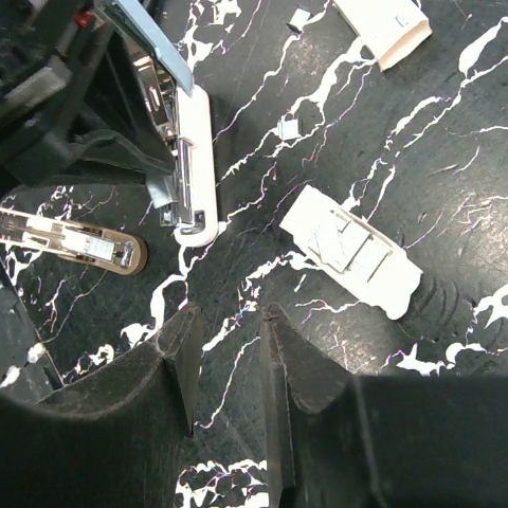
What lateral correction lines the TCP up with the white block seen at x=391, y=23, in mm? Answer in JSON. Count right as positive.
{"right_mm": 79}
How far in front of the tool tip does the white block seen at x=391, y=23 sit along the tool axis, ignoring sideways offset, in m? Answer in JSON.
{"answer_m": 0.152}
